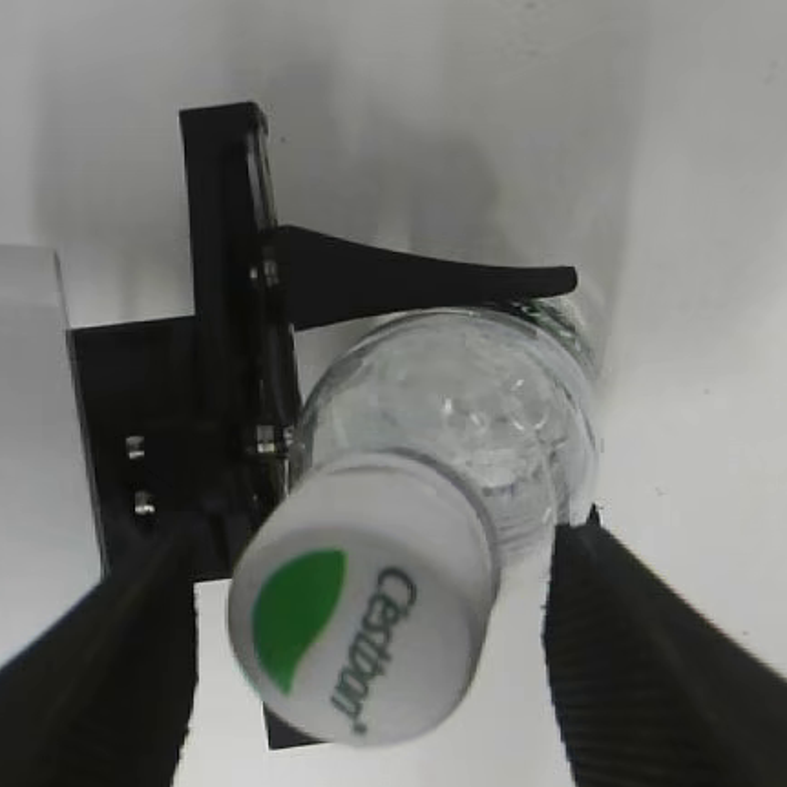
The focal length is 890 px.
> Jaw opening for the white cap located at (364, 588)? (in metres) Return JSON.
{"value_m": 0.031}
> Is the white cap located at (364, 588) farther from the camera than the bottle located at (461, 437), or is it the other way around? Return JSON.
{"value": "bottle"}
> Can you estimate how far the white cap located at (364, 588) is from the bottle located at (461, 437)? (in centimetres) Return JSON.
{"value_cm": 5.8}
